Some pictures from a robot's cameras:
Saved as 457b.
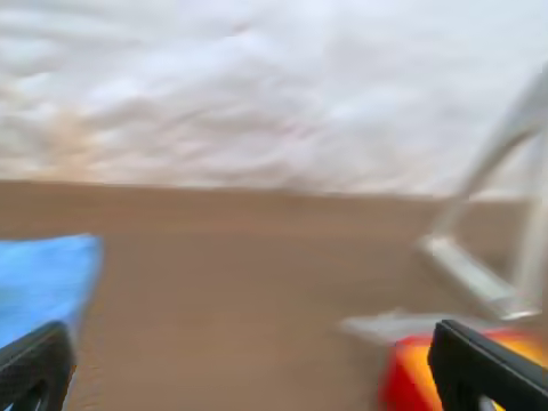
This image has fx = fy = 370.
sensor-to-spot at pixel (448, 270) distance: 51.4 cm
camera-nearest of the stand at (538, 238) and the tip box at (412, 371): the tip box
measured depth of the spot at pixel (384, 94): 65.3 cm
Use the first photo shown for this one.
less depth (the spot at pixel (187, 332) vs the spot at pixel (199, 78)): the spot at pixel (187, 332)
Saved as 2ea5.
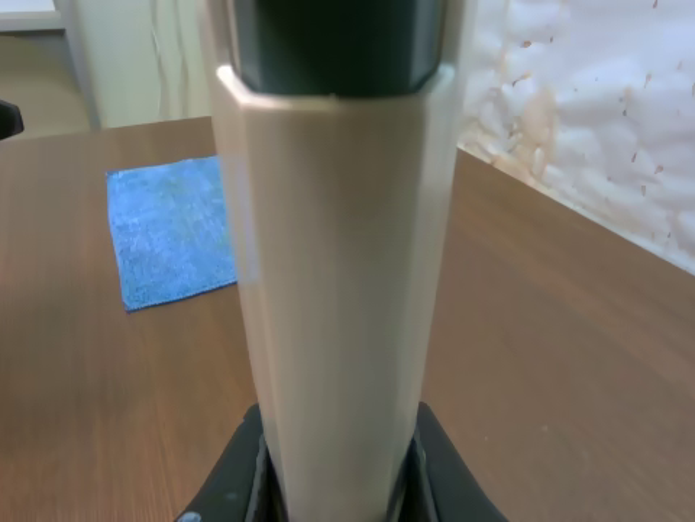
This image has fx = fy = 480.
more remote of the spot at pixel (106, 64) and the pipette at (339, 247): the spot at pixel (106, 64)
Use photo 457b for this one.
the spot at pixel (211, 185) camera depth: 63.4 cm
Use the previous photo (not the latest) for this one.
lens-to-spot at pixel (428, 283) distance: 47.7 cm
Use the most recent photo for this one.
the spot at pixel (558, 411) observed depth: 31.8 cm
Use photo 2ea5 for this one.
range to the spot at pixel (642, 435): 30.3 cm
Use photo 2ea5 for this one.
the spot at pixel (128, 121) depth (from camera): 137.2 cm
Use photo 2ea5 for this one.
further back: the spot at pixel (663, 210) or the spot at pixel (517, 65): the spot at pixel (517, 65)
